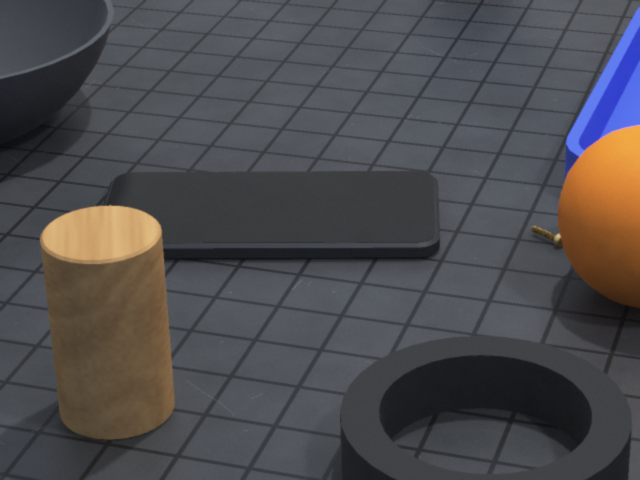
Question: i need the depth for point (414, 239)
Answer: The depth is 0.786 meters.

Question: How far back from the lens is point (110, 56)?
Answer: It's 1.004 meters away.

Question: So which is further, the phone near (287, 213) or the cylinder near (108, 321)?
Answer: The phone.

